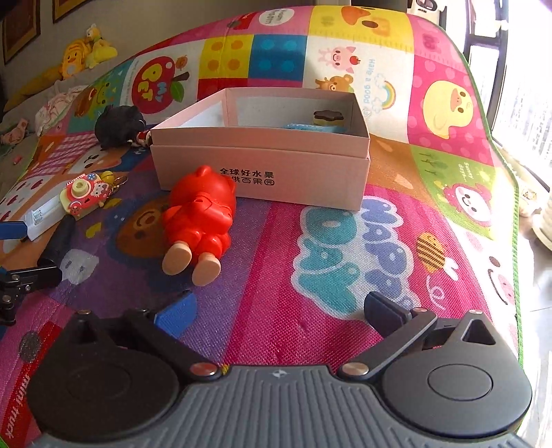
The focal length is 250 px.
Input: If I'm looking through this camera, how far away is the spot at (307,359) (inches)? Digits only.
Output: 4.8
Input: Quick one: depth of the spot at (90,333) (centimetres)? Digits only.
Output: 6.7
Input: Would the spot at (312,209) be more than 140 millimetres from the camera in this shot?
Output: yes
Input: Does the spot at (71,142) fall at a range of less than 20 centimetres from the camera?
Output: no
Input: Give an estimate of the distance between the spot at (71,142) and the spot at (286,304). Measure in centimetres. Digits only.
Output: 63.5
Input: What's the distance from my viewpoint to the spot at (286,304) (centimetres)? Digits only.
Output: 15.1
